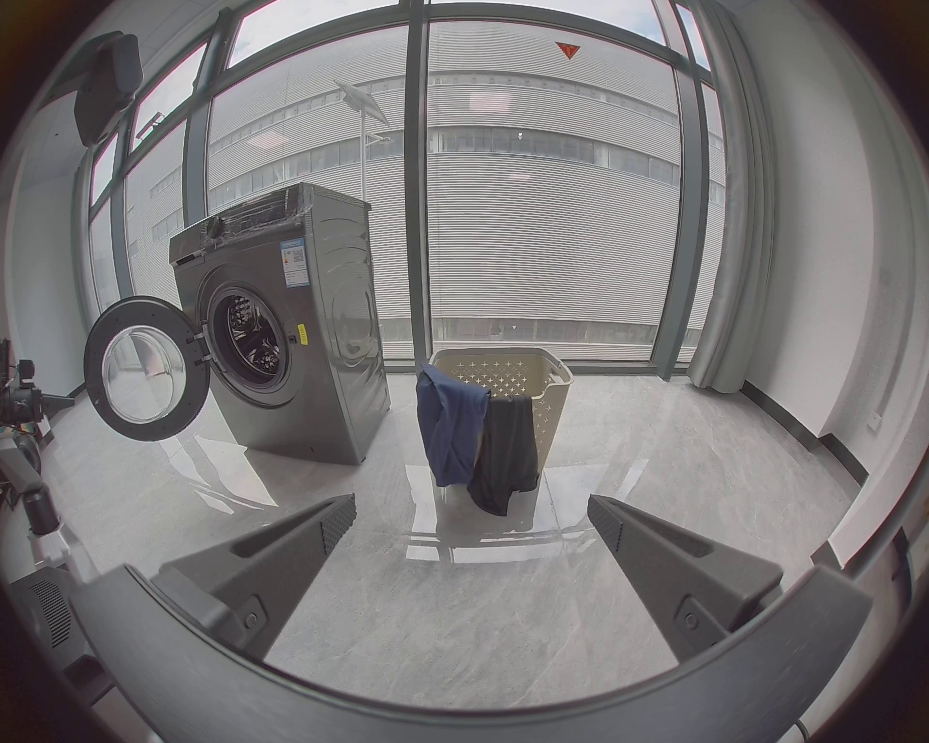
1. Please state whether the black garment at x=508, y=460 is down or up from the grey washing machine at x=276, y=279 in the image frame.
down
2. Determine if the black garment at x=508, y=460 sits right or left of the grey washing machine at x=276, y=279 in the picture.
right
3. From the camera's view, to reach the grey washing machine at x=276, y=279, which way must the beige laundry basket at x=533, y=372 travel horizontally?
left
